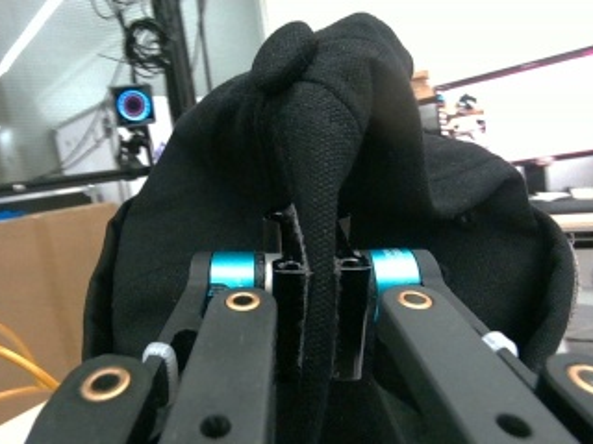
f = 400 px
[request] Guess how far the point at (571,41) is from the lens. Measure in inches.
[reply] approximately 90 in
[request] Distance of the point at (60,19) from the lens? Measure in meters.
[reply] approximately 2.35 m
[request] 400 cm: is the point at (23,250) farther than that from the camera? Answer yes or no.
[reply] no
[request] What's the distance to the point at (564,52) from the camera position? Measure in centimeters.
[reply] approximately 148 cm
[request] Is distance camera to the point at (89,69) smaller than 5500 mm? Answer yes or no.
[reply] yes
